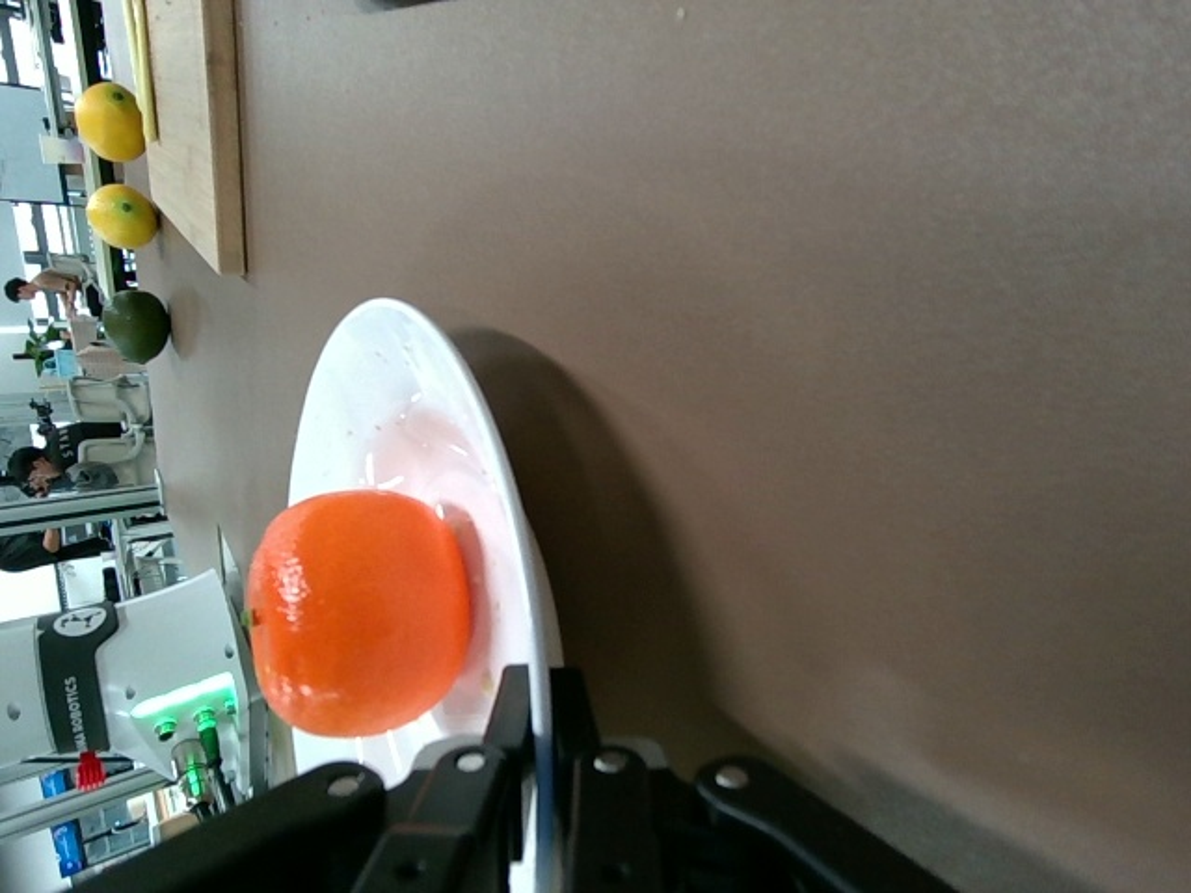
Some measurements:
How wide is the orange seen at 358,611 from the gripper's point of view?
[A] 30 cm
[B] 7 cm
[C] 14 cm
[D] 64 cm
B
What's the range from the camera to the orange seen at 358,611?
[A] 5 cm
[B] 19 cm
[C] 10 cm
B
how far between the plate seen at 401,400 and the orange seen at 358,611
[A] 7 cm
[B] 5 cm
[C] 10 cm
[D] 3 cm
A
Tell me how far into the scene the plate seen at 401,400 sits, measured from the camera.
[A] 23 cm
[B] 108 cm
[C] 50 cm
[D] 235 cm
A
